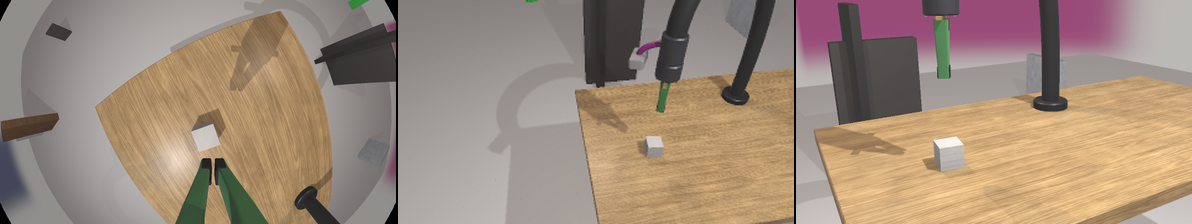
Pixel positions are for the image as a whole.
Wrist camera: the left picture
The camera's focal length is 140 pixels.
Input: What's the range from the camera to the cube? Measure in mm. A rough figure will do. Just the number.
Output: 247
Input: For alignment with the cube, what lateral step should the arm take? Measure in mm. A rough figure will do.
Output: 6 to the left
